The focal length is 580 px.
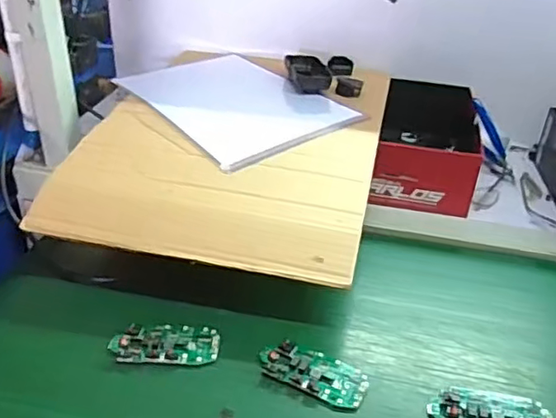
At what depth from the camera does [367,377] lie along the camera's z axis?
20.55 inches

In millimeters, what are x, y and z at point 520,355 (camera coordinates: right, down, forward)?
(242, 146, 573)

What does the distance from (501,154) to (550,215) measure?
0.383ft

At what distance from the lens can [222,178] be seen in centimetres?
64.0

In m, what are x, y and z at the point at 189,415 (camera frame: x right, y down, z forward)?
(-0.074, 0.173, 0.483)

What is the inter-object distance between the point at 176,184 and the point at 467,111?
1.641 feet

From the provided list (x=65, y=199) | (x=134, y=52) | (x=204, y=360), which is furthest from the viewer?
(x=134, y=52)

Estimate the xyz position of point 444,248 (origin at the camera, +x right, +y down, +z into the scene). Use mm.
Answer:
(202, 48, 701)

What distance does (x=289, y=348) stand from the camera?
534mm

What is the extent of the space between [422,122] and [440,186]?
0.22 metres

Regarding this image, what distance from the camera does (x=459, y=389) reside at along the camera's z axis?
511mm

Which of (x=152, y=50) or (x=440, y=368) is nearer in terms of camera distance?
(x=440, y=368)

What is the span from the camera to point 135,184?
0.63 meters

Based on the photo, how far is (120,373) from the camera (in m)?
0.52

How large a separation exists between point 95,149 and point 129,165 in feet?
0.15

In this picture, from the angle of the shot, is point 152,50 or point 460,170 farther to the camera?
point 152,50

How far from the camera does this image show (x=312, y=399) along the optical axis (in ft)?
1.63

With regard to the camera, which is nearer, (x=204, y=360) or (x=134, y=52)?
(x=204, y=360)

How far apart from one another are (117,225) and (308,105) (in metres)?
0.36

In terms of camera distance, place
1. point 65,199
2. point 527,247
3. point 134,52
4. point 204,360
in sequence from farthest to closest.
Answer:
point 134,52 → point 527,247 → point 65,199 → point 204,360

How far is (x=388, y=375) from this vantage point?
526 millimetres

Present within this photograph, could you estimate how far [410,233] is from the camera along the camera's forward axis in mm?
715

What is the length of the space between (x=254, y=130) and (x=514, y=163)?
402 mm
